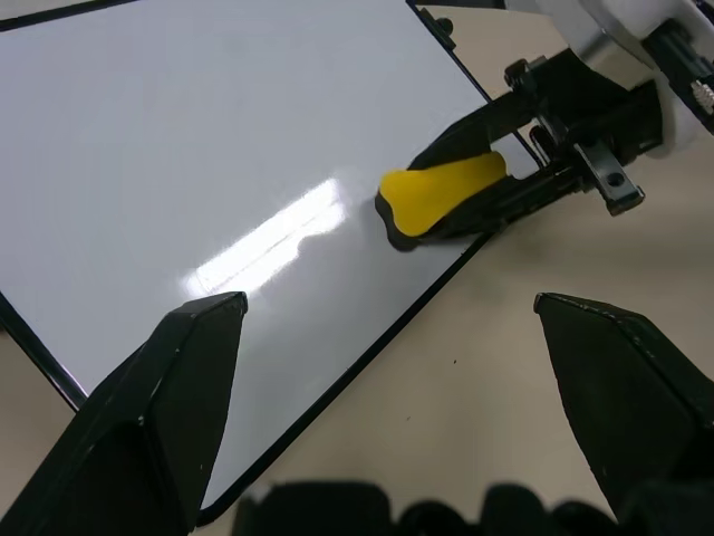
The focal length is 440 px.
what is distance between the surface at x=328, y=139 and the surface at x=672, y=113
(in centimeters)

I'd say 15.6 cm.

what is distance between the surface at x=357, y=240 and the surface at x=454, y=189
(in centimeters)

I'd say 5.4 cm.

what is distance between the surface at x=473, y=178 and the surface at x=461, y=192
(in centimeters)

I'd say 1.0 cm.

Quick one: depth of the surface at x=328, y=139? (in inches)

9.5 in, roughly.

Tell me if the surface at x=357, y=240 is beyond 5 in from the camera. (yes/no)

Yes

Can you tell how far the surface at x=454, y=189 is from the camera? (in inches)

Roughly 8.4 in from the viewpoint.

